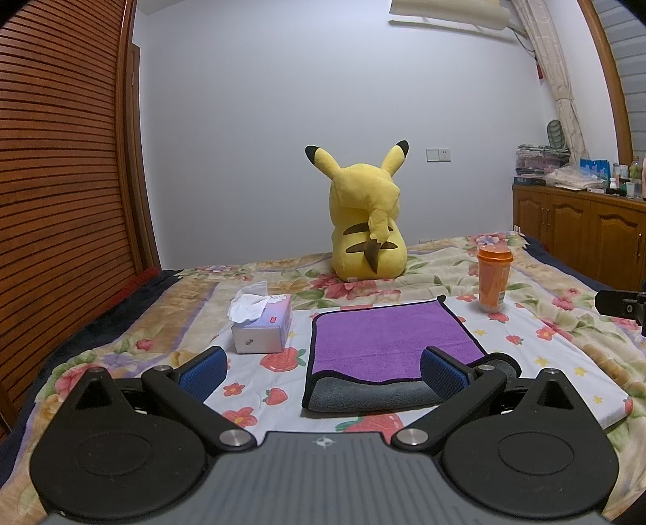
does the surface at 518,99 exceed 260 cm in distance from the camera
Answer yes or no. No
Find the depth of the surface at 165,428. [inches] The z-distance from the camera to the surface at 165,428 is 2.2 in.
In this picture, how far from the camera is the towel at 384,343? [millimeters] The estimated depth of the towel at 384,343 from the camera is 517 mm.
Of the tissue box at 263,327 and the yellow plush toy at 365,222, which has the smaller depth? The nearer to the camera, of the tissue box at 263,327 and the yellow plush toy at 365,222, is the tissue box.
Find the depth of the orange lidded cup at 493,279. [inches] Along the camera's viewing axis, the orange lidded cup at 493,279 is 21.9 in out.
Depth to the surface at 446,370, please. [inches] The depth of the surface at 446,370 is 4.4 in.
